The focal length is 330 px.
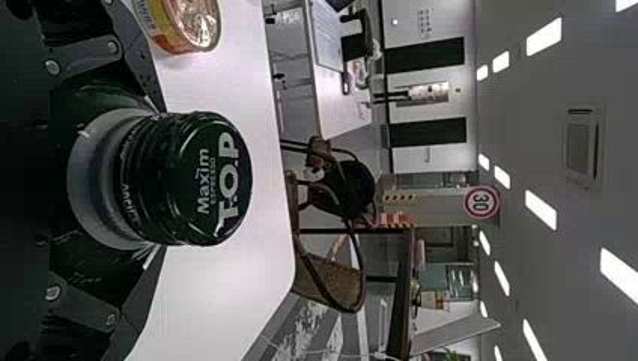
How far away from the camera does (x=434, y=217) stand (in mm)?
6145

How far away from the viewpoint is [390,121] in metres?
7.299

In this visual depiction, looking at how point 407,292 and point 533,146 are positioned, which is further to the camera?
point 533,146

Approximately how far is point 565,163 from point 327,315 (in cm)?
319.0

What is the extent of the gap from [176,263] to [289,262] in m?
0.255

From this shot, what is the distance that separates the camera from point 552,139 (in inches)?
156.56

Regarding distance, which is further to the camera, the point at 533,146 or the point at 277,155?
the point at 533,146

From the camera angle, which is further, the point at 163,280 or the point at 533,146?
the point at 533,146

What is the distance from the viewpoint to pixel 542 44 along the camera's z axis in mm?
4064

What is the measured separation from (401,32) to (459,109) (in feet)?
6.563

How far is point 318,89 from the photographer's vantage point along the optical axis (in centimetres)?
109.0

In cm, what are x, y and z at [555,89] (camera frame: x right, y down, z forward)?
(273.8, -105.8, 381.2)

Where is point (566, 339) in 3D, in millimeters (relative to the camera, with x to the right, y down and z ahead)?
(2980, 1965, 3970)

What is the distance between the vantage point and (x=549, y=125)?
157.91 inches

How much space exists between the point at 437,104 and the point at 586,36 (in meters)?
3.777

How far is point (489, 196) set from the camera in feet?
14.550

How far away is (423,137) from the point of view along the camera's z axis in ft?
23.569
